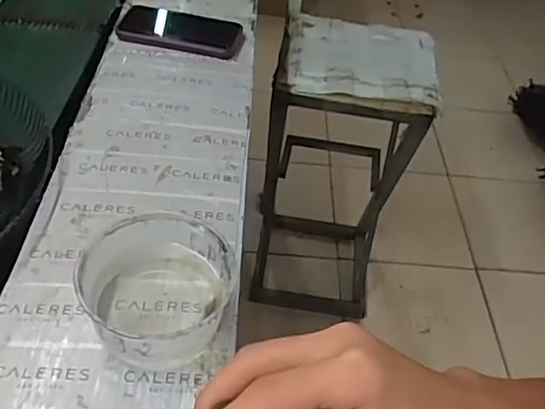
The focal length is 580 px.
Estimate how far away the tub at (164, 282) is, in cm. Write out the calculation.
Endpoints: (73, 282), (236, 282)
Physical size ≈ 12.9 cm
Size in pixels = 236 - 73 = 163 px
Depth = focal length × physical size / size in pixels = 580 × 12.9 / 163 = 45.9 cm
